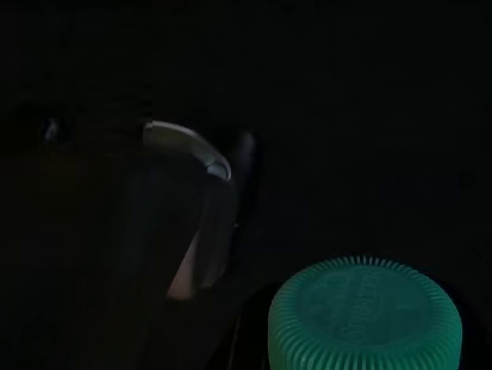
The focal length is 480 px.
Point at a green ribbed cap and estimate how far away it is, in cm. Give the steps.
Location: (365, 332)
Edge pixels: (269, 356), (459, 356)
Size in the image = 459 - 269 = 190 px
Actual size: about 2.6 cm
Depth = focal length * actual size / size in the image = 480 * 2.6 / 190 = 6.6 cm
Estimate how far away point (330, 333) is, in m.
0.065
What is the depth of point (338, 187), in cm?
57.1
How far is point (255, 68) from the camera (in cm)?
54.5
